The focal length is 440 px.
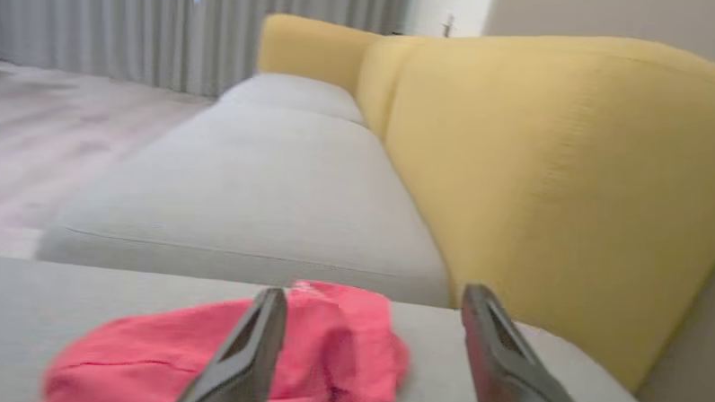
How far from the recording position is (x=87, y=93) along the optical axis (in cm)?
280.6

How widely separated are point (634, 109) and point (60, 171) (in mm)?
1693

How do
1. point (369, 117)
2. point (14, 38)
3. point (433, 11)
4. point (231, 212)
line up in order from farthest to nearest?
point (14, 38)
point (433, 11)
point (369, 117)
point (231, 212)

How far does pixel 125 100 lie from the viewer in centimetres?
278.3

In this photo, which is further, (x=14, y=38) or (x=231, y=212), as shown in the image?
(x=14, y=38)

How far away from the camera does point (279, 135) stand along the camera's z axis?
41.61 inches

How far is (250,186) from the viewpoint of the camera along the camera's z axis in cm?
69.8

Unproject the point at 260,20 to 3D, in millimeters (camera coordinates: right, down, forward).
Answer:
(-691, -1273, 3370)

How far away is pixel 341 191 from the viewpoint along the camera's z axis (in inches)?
30.83

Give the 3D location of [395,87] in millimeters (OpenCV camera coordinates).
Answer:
(133, -388, 1602)

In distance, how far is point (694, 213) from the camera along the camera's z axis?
0.530 meters

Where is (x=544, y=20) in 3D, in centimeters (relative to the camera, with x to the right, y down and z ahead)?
(51.6, -49.4, 128.0)

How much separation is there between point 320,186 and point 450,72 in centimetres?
42.5

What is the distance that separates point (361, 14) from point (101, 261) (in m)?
3.204

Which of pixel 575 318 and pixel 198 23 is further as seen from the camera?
pixel 198 23

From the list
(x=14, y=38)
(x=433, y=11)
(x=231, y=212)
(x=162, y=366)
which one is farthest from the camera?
(x=14, y=38)

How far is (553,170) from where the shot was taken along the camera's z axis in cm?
52.7

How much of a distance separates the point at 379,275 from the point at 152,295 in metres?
0.306

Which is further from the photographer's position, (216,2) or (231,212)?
(216,2)

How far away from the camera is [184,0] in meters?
3.293

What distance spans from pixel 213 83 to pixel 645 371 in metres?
3.404

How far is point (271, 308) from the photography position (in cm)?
9.4

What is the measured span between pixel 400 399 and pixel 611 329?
1.398 ft
